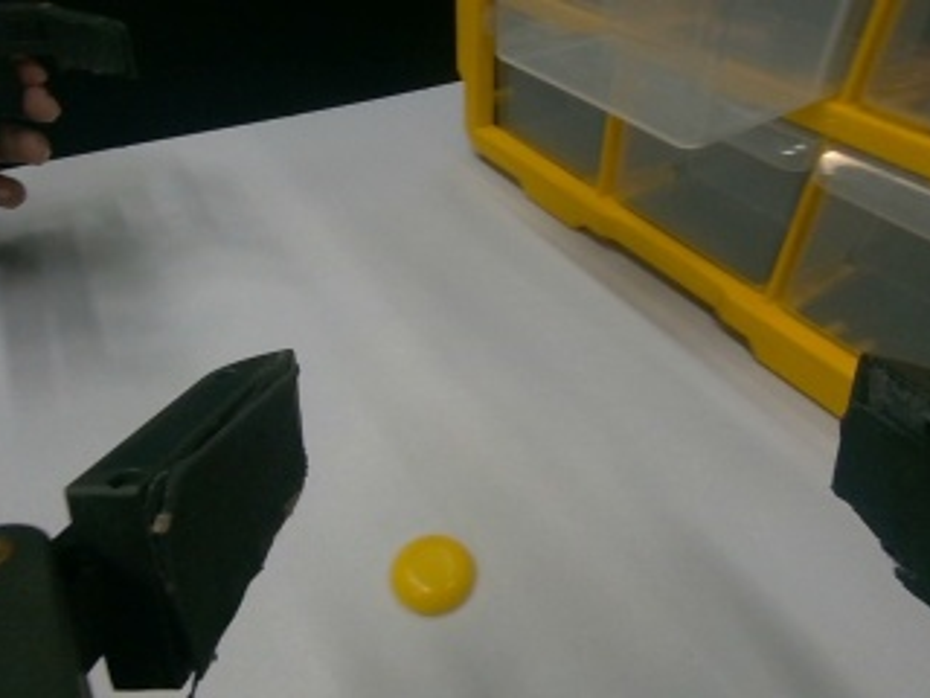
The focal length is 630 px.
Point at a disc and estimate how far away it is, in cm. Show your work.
Pixel: (434, 574)
Edge pixels: (387, 574), (475, 574)
Span in the image = 475 - 387 = 88 px
True span ~ 3.0 cm
Depth = focal length * true span / span in the image = 630 * 3.0 / 88 = 21.5 cm
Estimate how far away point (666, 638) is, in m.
0.205
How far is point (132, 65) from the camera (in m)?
0.294
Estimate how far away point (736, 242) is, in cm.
30.5
